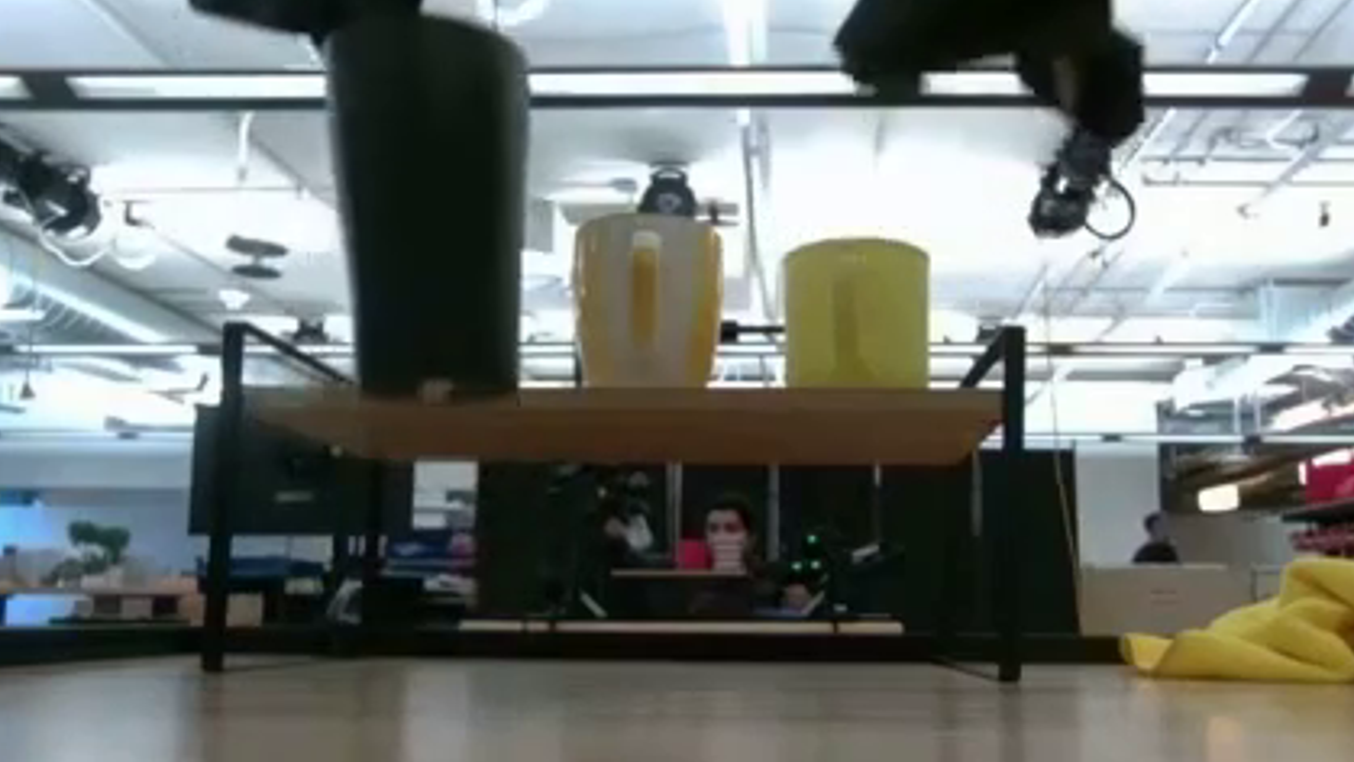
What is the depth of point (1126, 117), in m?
0.373
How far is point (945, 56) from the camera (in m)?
0.322
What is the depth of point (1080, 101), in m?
0.396
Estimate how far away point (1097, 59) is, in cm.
37.9
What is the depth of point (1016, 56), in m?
0.330
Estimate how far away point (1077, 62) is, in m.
0.339
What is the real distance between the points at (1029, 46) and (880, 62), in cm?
4.7
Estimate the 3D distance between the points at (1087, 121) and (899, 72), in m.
0.107
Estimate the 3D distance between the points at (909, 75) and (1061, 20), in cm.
4.9
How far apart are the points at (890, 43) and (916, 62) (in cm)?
1.3
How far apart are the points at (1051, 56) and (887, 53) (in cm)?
5.8
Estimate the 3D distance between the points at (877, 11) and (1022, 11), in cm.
4.8
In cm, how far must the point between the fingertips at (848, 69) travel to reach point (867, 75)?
0.7
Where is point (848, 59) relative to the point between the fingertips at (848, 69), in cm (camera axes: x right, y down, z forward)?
-0.1, 0.1, -0.9
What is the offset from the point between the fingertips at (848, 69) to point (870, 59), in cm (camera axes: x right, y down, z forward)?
0.6, 0.0, -0.8
